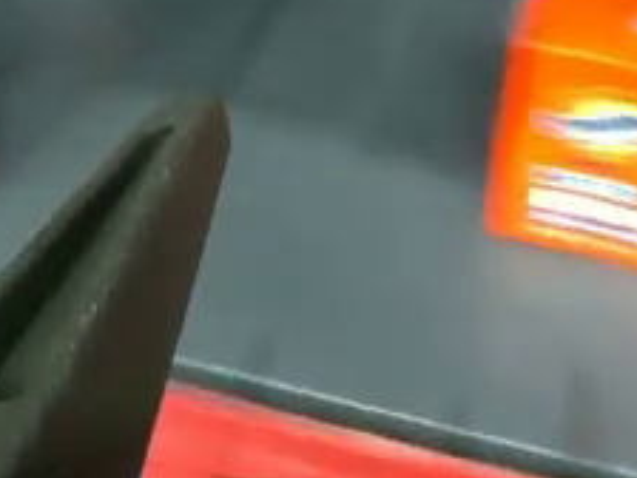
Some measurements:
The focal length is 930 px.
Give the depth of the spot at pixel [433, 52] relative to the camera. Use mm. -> Its depth is about 421 mm.
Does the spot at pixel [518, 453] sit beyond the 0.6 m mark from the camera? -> Nope
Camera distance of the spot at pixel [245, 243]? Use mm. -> Roughly 363 mm from the viewpoint.
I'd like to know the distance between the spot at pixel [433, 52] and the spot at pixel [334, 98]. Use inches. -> That's roughly 2.1 in.
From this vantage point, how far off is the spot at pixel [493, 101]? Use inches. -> Close to 15.8 in.
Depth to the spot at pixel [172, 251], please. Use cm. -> 11.0 cm from the camera.
